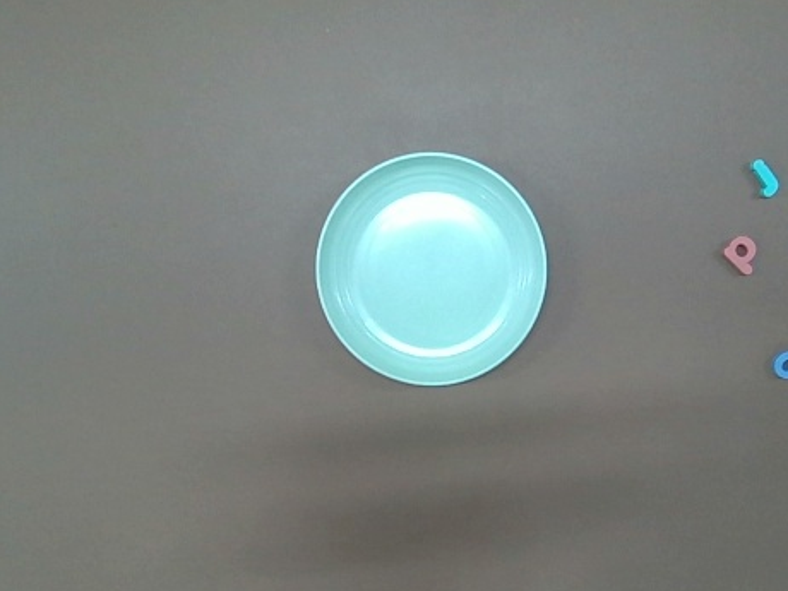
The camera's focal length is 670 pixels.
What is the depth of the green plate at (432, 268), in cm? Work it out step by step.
Physical size ≈ 19.8 cm
Edge pixels: (430, 153), (430, 386)
Size in pixels = 386 - 153 = 233 px
Distance from the camera = focal length × physical size / size in pixels = 670 × 19.8 / 233 = 56.9 cm
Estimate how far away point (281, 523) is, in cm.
64.0
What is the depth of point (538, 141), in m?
0.570
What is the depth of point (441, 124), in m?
0.569
